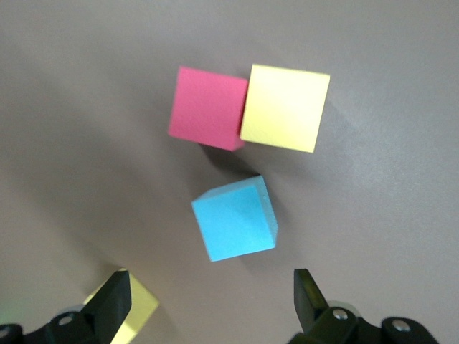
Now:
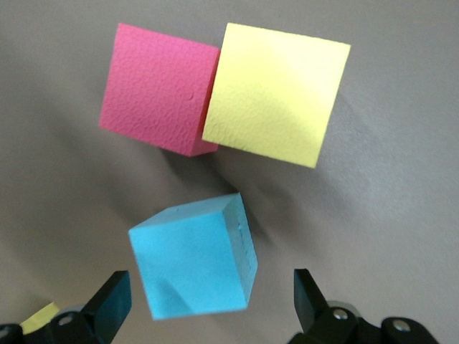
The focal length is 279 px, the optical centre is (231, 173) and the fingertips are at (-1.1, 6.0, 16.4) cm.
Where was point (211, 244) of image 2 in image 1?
[249, 206]
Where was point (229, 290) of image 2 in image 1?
[262, 237]
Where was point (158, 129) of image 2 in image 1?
[209, 134]
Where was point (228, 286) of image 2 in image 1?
[262, 234]
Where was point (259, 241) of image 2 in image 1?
[277, 209]
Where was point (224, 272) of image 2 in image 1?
[258, 226]
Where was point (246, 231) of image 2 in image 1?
[268, 201]
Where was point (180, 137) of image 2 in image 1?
[224, 138]
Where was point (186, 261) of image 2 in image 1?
[233, 220]
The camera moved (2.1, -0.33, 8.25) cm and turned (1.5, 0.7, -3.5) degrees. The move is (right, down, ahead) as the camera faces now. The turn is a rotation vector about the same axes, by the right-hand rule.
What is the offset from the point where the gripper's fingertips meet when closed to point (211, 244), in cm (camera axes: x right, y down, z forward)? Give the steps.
In image 1: (249, 206)
Lens distortion: small
With the camera's turn undone = (249, 206) rotated by (-1.5, -0.7, 3.5) degrees = (243, 214)
Disparity in x = 243 − 211 = 32 px
Pixels from centre = 243 − 231 = 12 px
Depth = (focal length × move right − pixels from centre × move ahead) ÷ disparity = (279 × 2.1 − 12 × 8.25) ÷ 32 = (585.9 − 99) ÷ 32 = 486.9 ÷ 32 = 15.2 cm
Right of the camera = (x − centre x) × depth ÷ focal length = (211 − 231) × 15.2 ÷ 279 = -1.1 cm
Down from the camera = (y − centre y) × depth ÷ focal length = (244 − 173) × 15.2 ÷ 279 = 3.9 cm
Offset = (right, down, depth) − fingertips = (-1.1, 3.9, 15.2) − (-1.1, 6.0, 16.4) = (0.0, -2.1, -1.2) cm
Between the fingers? no
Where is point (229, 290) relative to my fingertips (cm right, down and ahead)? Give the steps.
In image 1: (262, 237)
Lens distortion: small
With the camera's turn undone = (262, 237) rotated by (-1.5, -0.7, 3.5) degrees = (255, 246)
Disparity in y = 246 − 290 = -44 px
Pixels from centre = 246 − 173 = 73 px
Depth = (focal length × move down − pixels from centre × move ahead) ÷ disparity = (279 × (-0.33) − 73 × 8.25) ÷ (-44) = (-92.07 − 602.25) ÷ (-44) = -694.32 ÷ (-44) = 15.8 cm
Right of the camera = (x − centre x) × depth ÷ focal length = (229 − 231) × 15.8 ÷ 279 = -0.1 cm
Down from the camera = (y − centre y) × depth ÷ focal length = (290 − 173) × 15.8 ÷ 279 = 6.6 cm
Offset = (right, down, depth) − fingertips = (-0.1, 6.6, 15.8) − (-1.1, 6.0, 16.4) = (1.0, 0.6, -0.6) cm
Between the fingers? yes
